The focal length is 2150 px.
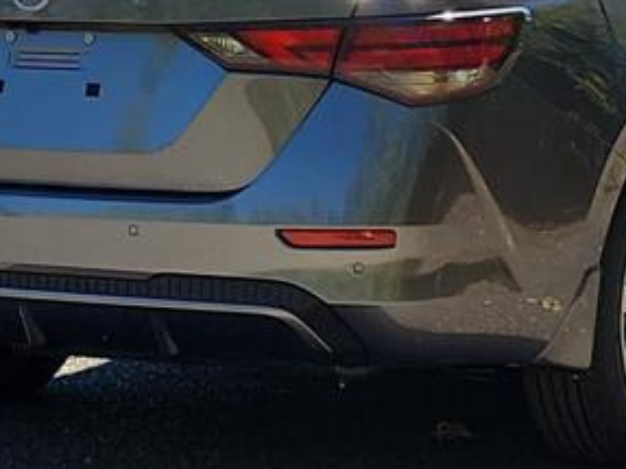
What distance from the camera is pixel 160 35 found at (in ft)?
14.1

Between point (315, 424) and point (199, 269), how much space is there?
1217 millimetres

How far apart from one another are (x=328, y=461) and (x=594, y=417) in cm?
68

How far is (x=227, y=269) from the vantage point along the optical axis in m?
4.24

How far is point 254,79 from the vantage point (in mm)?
4238

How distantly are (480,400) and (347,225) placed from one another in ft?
4.93

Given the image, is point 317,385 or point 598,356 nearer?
point 598,356

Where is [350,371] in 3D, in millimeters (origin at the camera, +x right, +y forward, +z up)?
(76, 4385, -279)

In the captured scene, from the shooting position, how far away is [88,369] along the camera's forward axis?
603cm

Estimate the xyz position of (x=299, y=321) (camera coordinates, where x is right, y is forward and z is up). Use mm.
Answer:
(-26, 4252, -172)

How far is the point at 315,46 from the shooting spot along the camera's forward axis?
4211mm

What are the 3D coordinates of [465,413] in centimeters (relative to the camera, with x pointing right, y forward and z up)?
(39, 544, -45)

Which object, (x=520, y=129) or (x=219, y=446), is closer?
(x=520, y=129)

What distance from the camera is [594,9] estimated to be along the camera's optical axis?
464 centimetres

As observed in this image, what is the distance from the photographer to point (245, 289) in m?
4.25

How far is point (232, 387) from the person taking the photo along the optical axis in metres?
5.77

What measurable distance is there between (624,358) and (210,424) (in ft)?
3.82

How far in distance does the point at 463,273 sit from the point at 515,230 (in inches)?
6.1

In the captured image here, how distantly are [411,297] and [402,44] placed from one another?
1.64ft

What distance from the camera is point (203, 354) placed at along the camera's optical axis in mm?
4391

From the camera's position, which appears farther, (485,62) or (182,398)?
(182,398)
